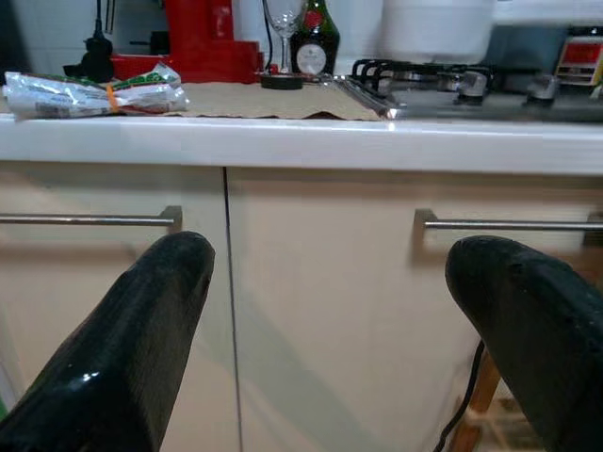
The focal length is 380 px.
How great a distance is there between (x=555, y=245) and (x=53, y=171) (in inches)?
19.72

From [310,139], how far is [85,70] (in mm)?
482

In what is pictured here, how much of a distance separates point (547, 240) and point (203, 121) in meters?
0.361

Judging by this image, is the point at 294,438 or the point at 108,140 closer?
the point at 108,140

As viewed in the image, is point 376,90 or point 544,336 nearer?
point 544,336

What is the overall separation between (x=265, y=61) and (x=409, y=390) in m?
0.644

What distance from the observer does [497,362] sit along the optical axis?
87 mm

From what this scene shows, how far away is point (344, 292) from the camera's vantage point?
0.419 metres

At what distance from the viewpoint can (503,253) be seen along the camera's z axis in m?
0.083

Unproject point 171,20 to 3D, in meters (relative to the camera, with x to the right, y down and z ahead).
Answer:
(-0.207, -0.329, 0.619)

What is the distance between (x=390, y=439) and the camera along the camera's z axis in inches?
20.89

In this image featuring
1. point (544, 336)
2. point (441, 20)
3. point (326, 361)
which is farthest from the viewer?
point (441, 20)

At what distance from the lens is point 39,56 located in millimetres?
808

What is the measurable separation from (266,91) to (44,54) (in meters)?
0.575

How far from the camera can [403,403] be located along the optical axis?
1.631ft

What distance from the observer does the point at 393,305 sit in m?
0.427

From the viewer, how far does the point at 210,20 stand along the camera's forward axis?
62.7 cm

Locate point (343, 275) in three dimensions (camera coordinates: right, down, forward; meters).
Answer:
(0.047, 0.057, 0.410)

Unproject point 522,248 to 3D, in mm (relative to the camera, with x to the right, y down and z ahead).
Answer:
(48, 6, 82)

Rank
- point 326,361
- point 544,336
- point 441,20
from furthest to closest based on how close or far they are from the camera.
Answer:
point 441,20
point 326,361
point 544,336

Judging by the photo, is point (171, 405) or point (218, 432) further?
point (218, 432)

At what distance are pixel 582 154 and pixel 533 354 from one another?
35.5 cm

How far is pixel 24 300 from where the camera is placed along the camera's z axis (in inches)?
16.55
